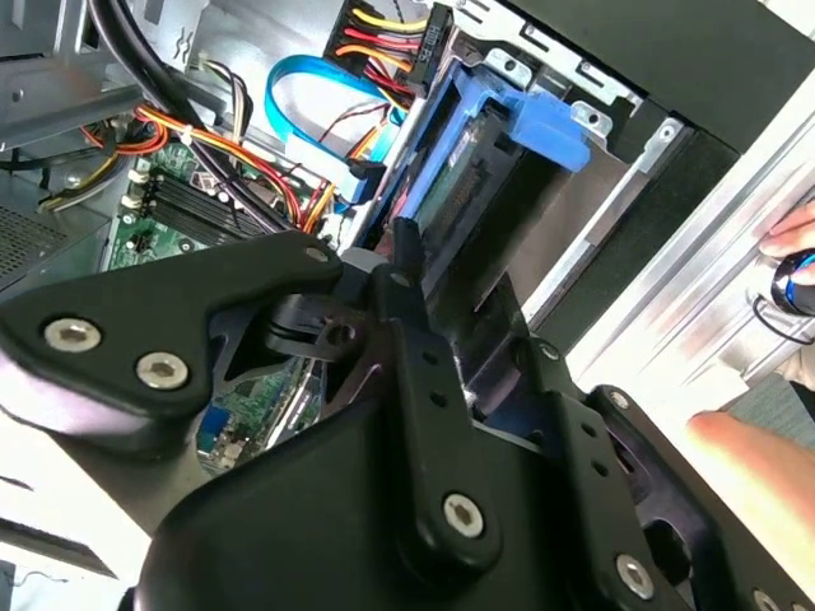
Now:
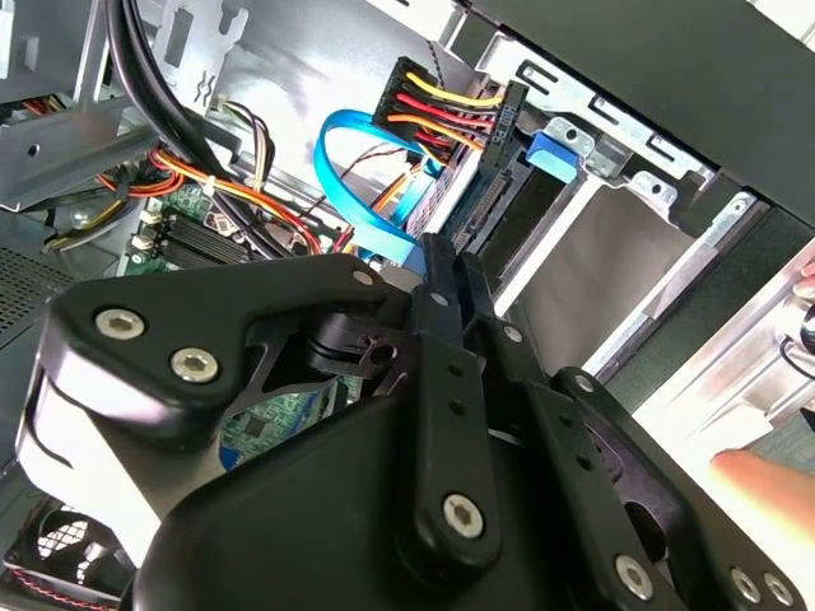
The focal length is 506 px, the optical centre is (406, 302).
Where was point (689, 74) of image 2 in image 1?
[609, 0]
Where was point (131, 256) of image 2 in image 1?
[122, 217]
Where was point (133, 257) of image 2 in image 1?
[124, 218]
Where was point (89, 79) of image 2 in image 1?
[69, 30]
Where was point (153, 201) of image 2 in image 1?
[141, 162]
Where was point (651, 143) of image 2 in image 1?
[581, 69]
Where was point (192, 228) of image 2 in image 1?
[179, 188]
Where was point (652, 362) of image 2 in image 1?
[595, 287]
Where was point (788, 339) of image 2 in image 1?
[761, 298]
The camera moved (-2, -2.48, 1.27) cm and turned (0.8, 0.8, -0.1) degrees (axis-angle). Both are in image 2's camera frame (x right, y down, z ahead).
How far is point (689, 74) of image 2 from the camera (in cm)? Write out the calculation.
Match in image 1: (609, 0)
Lens distortion: small
With the camera's turn undone = (609, 0) rotated by (-0.8, -0.8, 0.1) degrees = (600, 11)
Disparity in x = 600 - 689 = -89 px
Pixels from centre = 600 - 406 = 194 px
Depth = (focal length * move right - pixels from centre * move ahead) / disparity = (506 * (-2) - 194 * 1.27) / (-89) = (-1012 - 246.38) / (-89) = -1258.38 / (-89) = 14.1 cm
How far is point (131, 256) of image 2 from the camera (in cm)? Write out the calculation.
Match in image 1: (122, 217)
Lens distortion: small
With the camera's turn undone = (122, 217) rotated by (-0.8, -0.8, 0.1) degrees = (113, 223)
Disparity in y = 223 - 256 = -33 px
Pixels from centre = 223 - 302 = -79 px
Depth = (focal length * move down - pixels from centre * move ahead) / disparity = (506 * (-2.48) - (-79) * 1.27) / (-33) = (-1254.88 - (-100.33)) / (-33) = -1154.55 / (-33) = 35.0 cm
